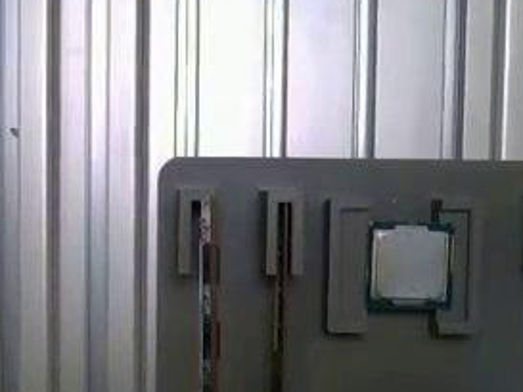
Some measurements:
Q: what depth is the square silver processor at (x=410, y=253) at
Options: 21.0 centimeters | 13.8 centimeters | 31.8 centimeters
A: 31.8 centimeters
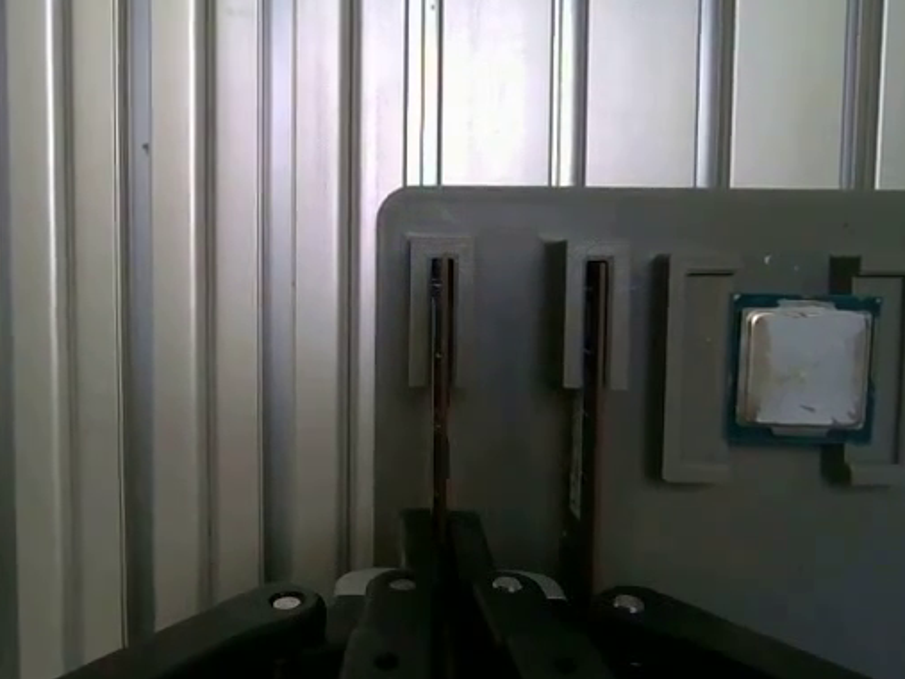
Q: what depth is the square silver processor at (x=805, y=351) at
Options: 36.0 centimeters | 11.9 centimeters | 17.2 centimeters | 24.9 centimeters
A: 17.2 centimeters
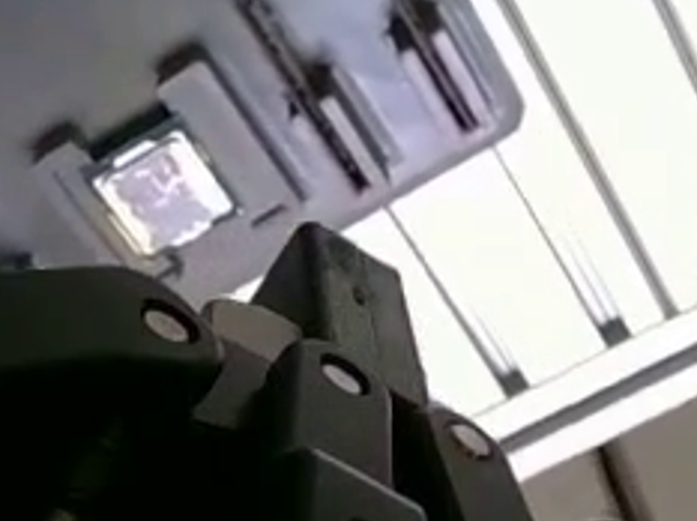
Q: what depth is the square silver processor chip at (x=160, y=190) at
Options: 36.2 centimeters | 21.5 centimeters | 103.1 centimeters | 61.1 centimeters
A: 36.2 centimeters
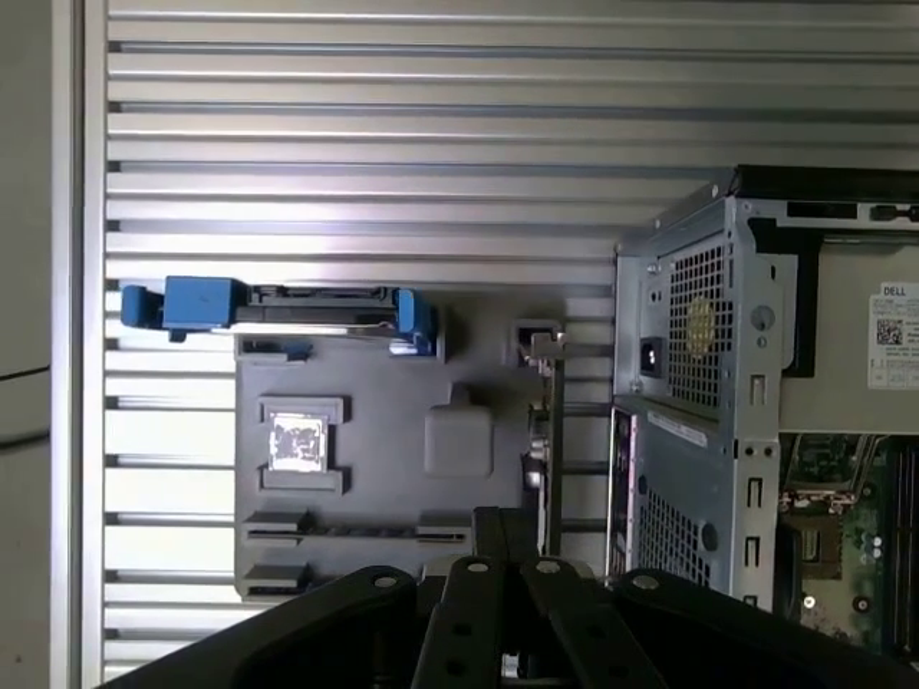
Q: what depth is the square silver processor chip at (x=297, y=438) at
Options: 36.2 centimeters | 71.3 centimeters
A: 36.2 centimeters
